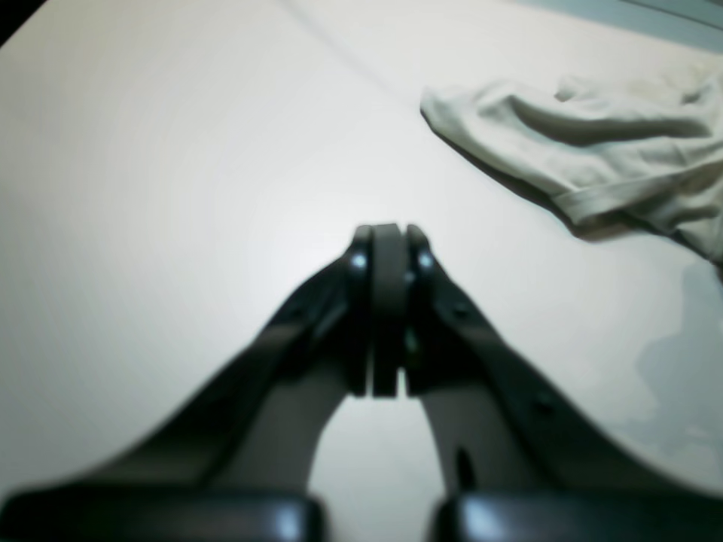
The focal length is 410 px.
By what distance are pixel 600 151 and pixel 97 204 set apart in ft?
1.234

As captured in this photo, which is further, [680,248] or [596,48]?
[596,48]

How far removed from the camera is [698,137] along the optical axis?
29.5 centimetres

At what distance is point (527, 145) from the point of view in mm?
325

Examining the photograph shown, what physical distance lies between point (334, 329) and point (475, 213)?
0.810 ft

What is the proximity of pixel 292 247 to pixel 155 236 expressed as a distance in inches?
3.60

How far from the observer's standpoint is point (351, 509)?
0.209 m

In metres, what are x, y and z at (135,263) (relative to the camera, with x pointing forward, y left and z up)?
(0.271, 0.146, 0.005)

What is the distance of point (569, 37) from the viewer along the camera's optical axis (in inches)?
17.25

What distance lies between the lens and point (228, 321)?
0.837ft

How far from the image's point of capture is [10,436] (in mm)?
218

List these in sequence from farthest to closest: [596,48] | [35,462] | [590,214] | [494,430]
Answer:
[596,48]
[590,214]
[35,462]
[494,430]

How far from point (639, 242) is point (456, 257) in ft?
0.491

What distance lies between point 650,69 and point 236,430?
544 millimetres

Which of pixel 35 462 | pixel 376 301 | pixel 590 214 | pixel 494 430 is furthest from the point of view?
pixel 590 214

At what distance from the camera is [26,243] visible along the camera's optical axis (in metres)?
0.273

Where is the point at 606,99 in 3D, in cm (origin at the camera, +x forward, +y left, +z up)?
(31.3, -19.3, 13.5)

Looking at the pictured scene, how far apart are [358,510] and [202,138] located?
11.20 inches

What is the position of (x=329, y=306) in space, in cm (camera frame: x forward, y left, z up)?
(9.0, 0.7, -0.8)

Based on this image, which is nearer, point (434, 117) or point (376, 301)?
point (376, 301)

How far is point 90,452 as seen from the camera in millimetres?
216

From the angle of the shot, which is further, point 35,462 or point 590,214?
point 590,214

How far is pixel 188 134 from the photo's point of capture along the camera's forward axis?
0.330m
